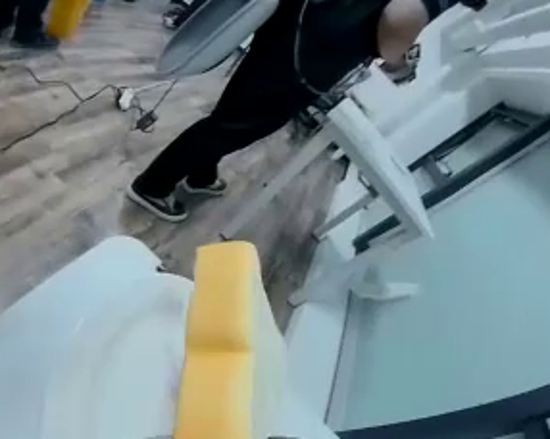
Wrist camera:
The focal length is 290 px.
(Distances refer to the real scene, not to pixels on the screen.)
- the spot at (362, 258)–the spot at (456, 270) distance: 0.55 m
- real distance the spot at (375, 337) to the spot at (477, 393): 0.64 m
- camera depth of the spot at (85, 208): 1.00 m
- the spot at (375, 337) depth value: 1.38 m
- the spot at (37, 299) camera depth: 0.11 m
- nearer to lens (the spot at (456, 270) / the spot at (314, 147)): the spot at (314, 147)
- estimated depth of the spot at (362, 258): 1.26 m
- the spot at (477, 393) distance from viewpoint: 0.77 m
